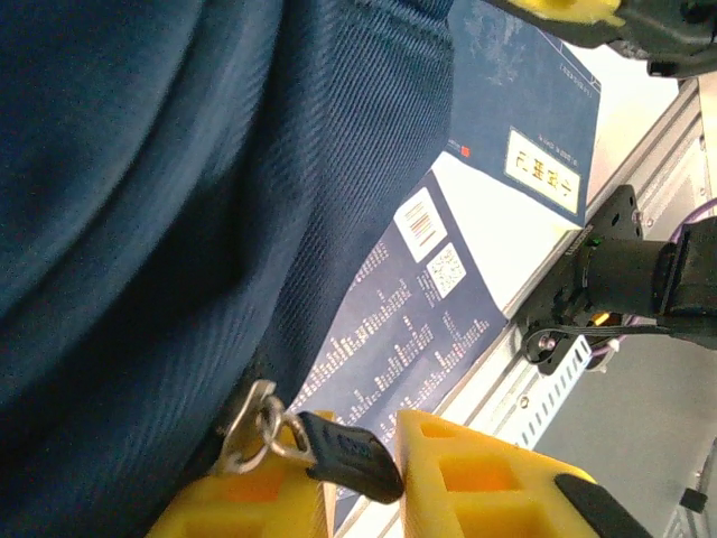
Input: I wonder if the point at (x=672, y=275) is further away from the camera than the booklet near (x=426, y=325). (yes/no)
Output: yes
